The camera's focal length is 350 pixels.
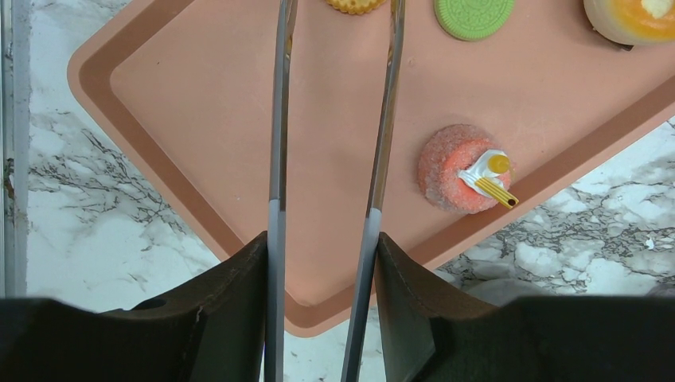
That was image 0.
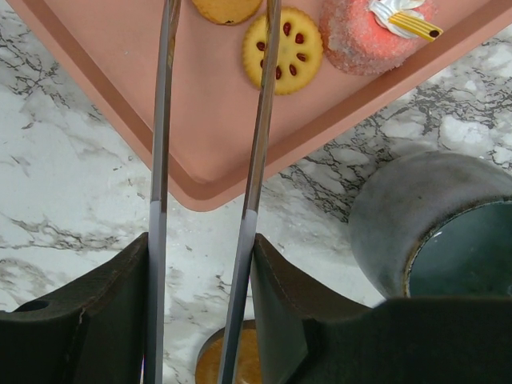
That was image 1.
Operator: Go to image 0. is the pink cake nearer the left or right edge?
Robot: Right
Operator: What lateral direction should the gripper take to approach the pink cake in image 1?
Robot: Right
